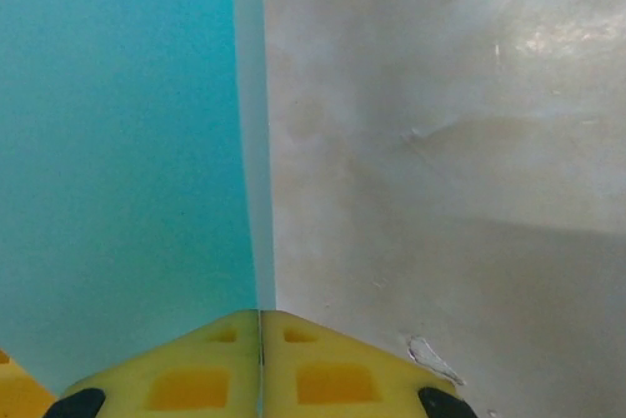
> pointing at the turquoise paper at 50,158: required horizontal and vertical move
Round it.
3 cm left and 4 cm up
